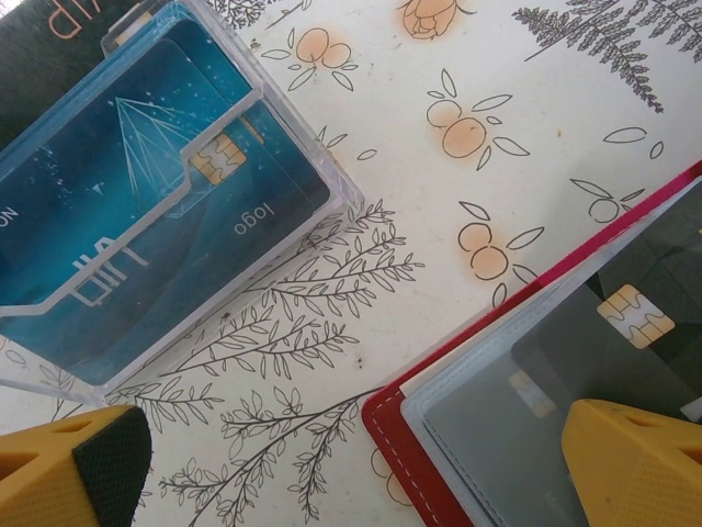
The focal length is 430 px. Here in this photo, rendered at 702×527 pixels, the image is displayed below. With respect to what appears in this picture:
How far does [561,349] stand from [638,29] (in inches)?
3.61

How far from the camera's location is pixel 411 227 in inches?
4.84

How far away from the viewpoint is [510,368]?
10.0 centimetres

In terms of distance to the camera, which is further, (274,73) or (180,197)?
(274,73)

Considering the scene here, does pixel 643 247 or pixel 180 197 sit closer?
pixel 643 247

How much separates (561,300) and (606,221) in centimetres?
3.1

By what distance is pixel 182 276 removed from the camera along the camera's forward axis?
119 mm

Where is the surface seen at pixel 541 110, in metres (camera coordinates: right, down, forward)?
(0.054, -0.043, 0.119)

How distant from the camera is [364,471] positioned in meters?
0.11

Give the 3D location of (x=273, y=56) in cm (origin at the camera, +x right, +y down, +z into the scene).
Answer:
(-2.5, -7.1, 14.7)

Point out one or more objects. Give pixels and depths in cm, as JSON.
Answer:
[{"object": "dark chip card", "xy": [614, 363], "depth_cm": 8.8}]

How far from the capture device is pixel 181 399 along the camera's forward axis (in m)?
0.13

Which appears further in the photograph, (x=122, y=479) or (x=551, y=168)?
(x=551, y=168)

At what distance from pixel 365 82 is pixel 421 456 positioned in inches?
4.33

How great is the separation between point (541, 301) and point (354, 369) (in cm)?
5.2

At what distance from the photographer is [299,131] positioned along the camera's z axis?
0.358ft

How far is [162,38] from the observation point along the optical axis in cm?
9.3

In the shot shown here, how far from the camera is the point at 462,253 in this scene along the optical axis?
0.387ft
